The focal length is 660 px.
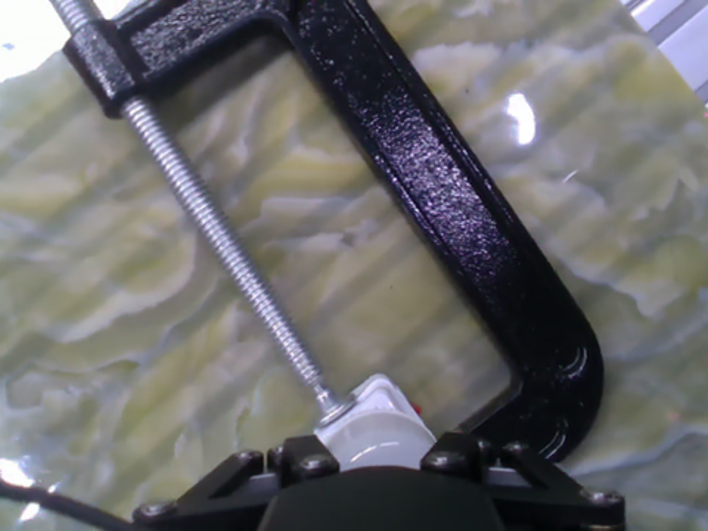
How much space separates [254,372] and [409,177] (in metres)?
0.12

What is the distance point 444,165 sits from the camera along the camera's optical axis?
1.059 ft

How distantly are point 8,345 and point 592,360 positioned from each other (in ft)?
0.93

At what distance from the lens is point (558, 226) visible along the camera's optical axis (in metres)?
0.34

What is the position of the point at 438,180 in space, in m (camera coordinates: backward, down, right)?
(-0.323, -0.041, 0.041)

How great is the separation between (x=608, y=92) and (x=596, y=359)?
0.14 m

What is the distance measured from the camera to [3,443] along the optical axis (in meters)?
0.34

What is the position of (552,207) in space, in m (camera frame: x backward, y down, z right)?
(-0.337, -0.030, 0.102)

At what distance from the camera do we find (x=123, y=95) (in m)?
0.32

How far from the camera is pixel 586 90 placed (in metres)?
0.34

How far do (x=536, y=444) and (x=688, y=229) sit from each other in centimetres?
13.6

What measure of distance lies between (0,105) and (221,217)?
0.12m

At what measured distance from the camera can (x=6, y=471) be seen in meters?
0.34

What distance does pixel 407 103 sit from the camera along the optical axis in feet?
1.06

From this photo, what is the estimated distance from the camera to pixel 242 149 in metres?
0.34

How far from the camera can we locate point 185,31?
0.32 metres

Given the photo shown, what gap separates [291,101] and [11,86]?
13.7 centimetres

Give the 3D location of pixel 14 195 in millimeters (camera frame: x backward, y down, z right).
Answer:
(-338, -34, -166)
